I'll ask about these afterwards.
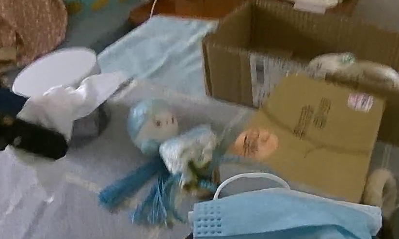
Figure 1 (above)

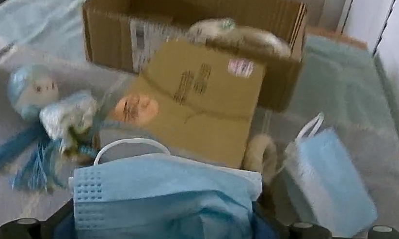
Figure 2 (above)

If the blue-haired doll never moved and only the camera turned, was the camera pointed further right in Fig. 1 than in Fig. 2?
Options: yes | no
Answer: no
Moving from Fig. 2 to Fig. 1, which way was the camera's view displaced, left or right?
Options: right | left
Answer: left
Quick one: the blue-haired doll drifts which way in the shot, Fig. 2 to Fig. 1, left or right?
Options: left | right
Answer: right
